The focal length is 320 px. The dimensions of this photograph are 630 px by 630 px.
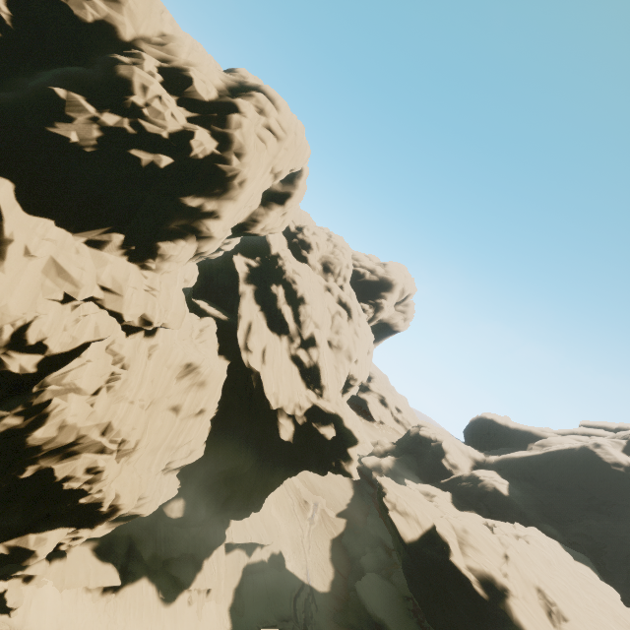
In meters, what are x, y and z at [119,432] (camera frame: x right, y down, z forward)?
(-11.60, 6.98, 18.70)

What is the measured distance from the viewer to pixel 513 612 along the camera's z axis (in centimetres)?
3052

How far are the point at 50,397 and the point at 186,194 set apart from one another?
13449 mm

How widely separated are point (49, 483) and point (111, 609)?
15228 mm

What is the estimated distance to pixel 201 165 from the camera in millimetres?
19953

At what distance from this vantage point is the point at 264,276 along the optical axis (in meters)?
44.4

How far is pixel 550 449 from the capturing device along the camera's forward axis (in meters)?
64.0

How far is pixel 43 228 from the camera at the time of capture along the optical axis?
1683 cm

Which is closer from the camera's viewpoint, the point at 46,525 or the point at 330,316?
the point at 46,525

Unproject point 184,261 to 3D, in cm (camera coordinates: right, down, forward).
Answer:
(-939, -386, 2267)

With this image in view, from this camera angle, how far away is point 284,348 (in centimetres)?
3919

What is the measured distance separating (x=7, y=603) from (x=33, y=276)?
19948 mm

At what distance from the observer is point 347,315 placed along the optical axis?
158ft

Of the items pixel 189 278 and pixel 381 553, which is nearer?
pixel 189 278

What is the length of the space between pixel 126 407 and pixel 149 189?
13.0 m

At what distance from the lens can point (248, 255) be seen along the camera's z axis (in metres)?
45.8

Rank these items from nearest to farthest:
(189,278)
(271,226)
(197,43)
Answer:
(271,226), (189,278), (197,43)

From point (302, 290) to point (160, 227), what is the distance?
24.1 m

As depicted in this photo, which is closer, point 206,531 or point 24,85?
point 24,85

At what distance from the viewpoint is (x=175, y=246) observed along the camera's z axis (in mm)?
21281

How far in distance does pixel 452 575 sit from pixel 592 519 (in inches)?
1396

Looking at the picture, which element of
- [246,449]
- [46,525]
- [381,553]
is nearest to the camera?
[46,525]

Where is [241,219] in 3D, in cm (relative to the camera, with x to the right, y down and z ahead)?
(-646, -846, 2775)
